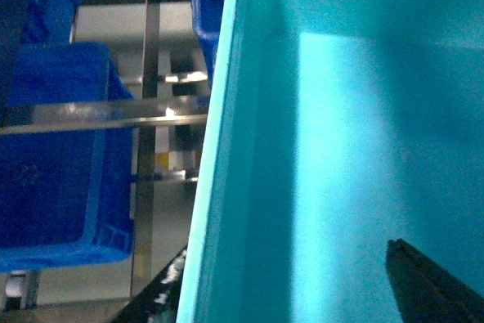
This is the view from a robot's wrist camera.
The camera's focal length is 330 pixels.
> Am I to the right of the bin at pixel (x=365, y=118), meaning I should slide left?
No
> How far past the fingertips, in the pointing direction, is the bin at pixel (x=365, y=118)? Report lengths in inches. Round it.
Looks like 5 in.
